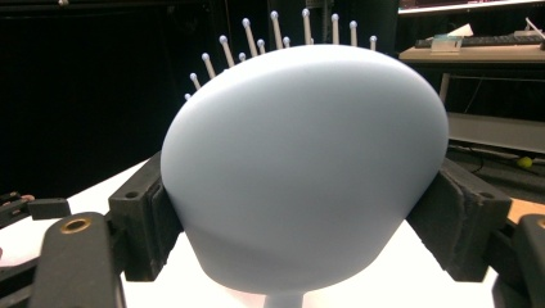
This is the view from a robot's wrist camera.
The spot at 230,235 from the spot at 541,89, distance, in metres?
Somewhere around 1.737 m.
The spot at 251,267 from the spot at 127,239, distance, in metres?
Somewhere around 0.037 m.
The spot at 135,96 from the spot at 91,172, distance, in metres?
Somewhere around 0.369 m.
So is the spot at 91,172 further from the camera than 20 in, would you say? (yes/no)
yes
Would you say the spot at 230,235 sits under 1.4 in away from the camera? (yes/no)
no
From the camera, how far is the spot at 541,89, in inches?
That's 49.6 in.
